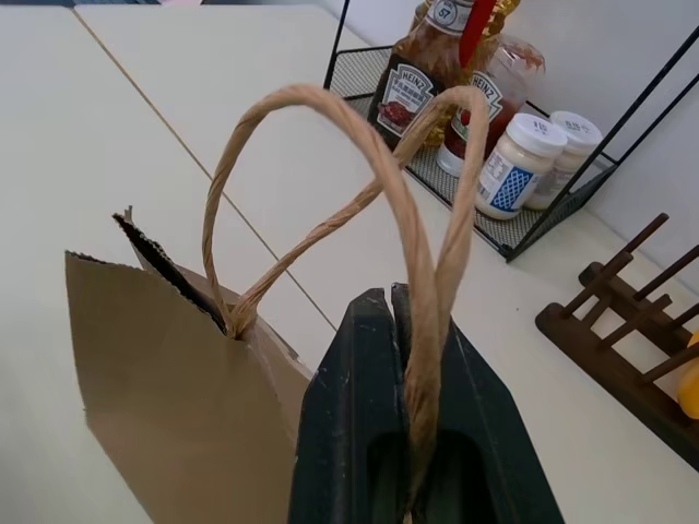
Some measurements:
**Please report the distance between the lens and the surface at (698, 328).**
Estimated at 0.418 meters.

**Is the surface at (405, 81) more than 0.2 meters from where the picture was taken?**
Yes

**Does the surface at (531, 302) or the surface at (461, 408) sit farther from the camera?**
That's the surface at (531, 302).

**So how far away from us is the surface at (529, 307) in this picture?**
Close to 0.395 meters.

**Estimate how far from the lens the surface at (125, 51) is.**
That's 0.495 meters.

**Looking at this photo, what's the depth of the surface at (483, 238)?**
0.443 meters.

